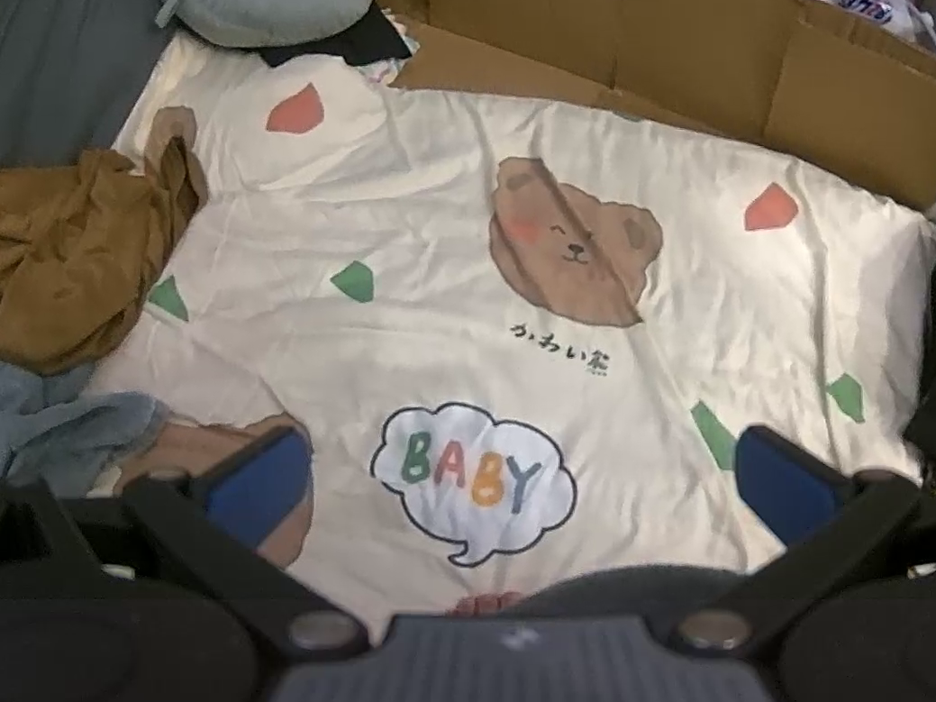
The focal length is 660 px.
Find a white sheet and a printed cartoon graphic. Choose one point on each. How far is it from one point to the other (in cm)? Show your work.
White sheet: pixel (338, 288), depth ~ 66.2 cm
Printed cartoon graphic: pixel (483, 484), depth ~ 55.1 cm
Offset across the image ~ 22.7 cm
Depth offset = 66.2 - 55.1 = 11.1 cm
Straight-line distance = sqrt(offset across the image**2 + depth offset**2) = sqrt(22.7**2 + 11.1**2) = 25.3 cm
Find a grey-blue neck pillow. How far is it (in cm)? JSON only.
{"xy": [233, 13], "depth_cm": 71.5}
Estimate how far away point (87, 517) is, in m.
0.076
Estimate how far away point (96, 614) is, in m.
0.052
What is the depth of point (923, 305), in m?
0.633
